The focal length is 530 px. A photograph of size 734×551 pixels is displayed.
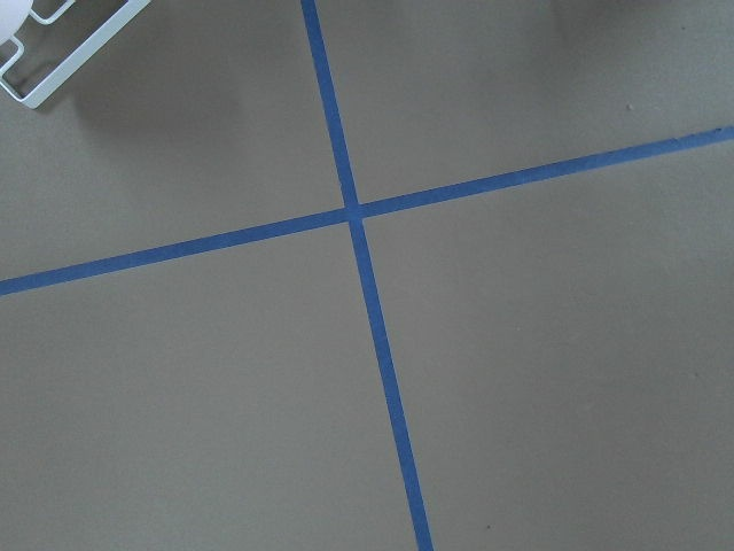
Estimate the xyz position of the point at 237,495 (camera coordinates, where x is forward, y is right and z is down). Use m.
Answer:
(0.360, -0.087, 0.146)

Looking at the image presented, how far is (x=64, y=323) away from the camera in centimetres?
36.4

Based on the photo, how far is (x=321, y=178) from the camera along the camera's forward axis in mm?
370

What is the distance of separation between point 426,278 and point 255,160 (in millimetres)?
144

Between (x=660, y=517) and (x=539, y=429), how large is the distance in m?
0.100

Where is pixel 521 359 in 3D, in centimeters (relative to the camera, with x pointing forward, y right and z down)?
(36.4, 10.5, 5.5)

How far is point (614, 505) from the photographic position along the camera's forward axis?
360mm

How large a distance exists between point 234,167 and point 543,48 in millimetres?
231

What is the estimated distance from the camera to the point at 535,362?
0.364 meters

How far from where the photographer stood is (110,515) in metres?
0.358

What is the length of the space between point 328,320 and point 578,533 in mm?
221

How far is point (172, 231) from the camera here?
0.368m

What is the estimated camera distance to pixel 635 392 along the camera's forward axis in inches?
14.29

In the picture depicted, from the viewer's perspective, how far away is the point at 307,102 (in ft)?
1.222

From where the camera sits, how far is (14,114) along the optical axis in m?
0.371

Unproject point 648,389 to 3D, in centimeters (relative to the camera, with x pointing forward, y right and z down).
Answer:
(36.3, 19.1, 7.6)

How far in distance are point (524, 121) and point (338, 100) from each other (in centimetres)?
13.0

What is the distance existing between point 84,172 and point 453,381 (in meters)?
0.293
